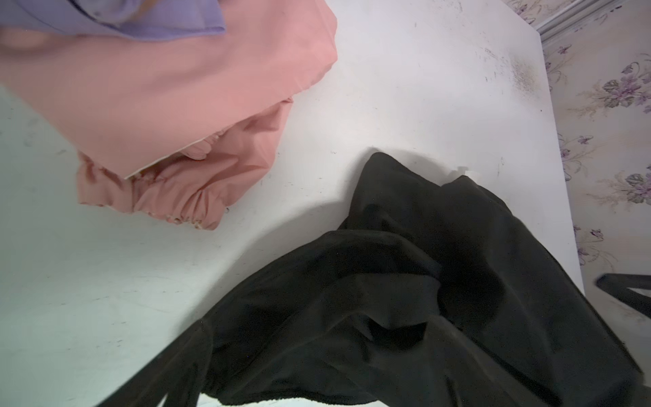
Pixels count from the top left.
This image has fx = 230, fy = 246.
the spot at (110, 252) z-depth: 0.151 meters.
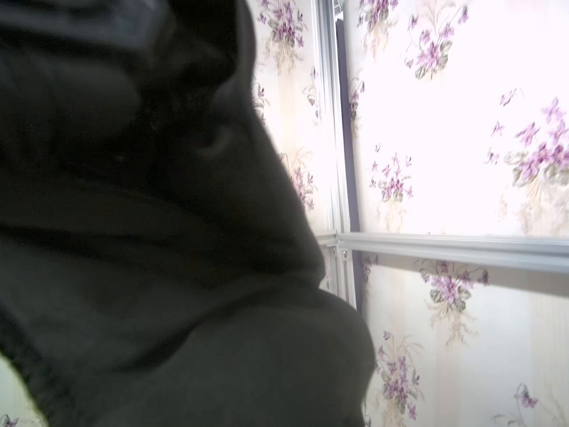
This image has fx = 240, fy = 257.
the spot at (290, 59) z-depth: 0.551 meters.
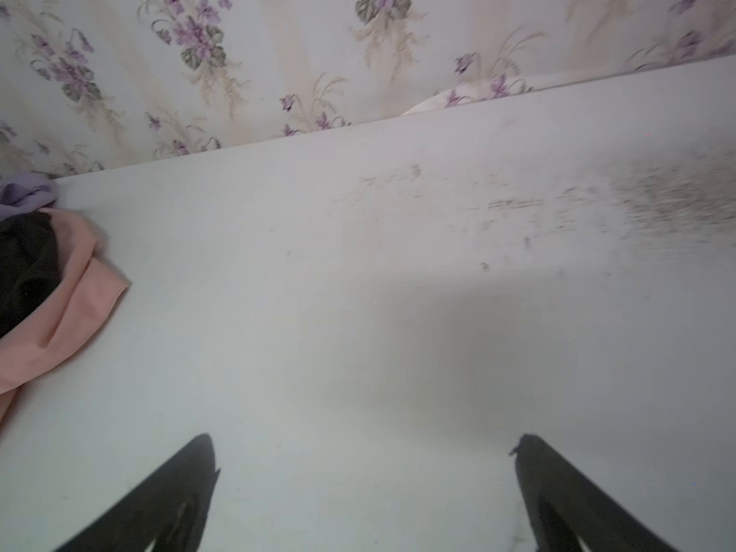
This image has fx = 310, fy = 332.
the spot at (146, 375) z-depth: 0.281 meters.
